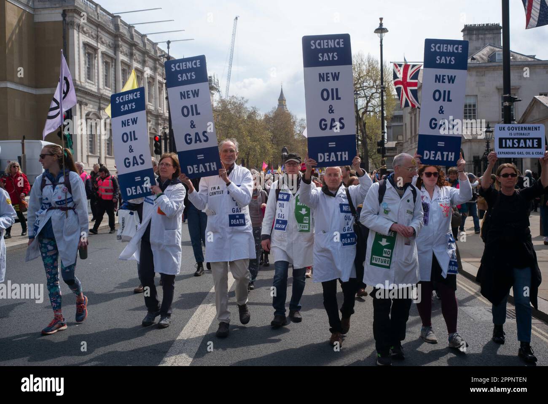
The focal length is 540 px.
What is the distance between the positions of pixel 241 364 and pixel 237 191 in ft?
5.94

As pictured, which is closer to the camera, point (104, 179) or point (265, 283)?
point (265, 283)

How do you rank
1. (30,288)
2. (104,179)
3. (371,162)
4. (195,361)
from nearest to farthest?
(195,361)
(30,288)
(104,179)
(371,162)

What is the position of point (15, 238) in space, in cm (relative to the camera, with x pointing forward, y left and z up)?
(1423, 681, -96)

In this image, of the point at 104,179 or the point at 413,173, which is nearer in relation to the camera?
the point at 413,173

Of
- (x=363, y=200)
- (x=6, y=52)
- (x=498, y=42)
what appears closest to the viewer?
(x=363, y=200)

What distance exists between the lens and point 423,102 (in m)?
5.58

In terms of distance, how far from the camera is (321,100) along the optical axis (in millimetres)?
5520

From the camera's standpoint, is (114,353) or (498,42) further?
(498,42)

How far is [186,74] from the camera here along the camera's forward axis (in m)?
5.85

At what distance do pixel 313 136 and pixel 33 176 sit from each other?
2368 centimetres

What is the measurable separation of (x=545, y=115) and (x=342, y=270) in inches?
895

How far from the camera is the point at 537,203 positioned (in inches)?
928

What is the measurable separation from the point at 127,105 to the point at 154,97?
53937 millimetres

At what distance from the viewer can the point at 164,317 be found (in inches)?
239

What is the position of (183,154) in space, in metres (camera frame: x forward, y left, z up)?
(5.77, 0.97, 0.51)

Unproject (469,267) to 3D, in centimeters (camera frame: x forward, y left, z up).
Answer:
(998, -361, -120)

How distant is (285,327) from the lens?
19.9 feet

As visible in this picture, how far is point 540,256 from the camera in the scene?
11070 mm

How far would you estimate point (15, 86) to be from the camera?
41156mm

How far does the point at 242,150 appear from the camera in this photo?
179 ft

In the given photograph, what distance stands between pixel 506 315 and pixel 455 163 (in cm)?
239

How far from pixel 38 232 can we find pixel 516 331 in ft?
17.6
